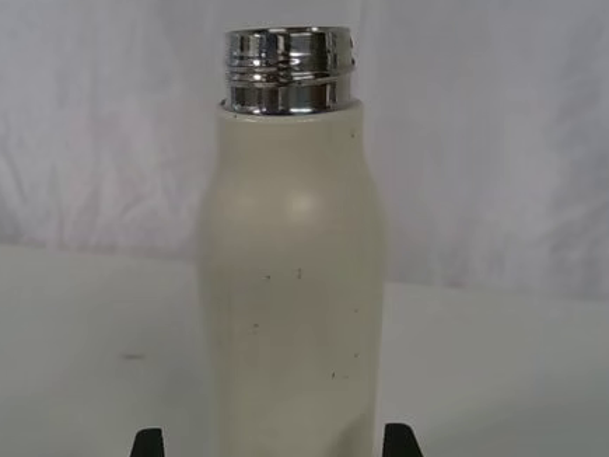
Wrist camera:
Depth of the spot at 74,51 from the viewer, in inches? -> The camera is 22.0 inches from the spot at 74,51.
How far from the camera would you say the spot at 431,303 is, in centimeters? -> The depth is 48.1 centimeters.
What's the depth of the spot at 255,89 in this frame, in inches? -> Estimated at 6.3 inches.
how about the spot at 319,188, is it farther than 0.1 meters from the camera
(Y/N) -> Y
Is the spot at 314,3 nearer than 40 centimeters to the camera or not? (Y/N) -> N
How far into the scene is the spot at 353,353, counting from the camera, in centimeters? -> Approximately 18.1 centimeters.
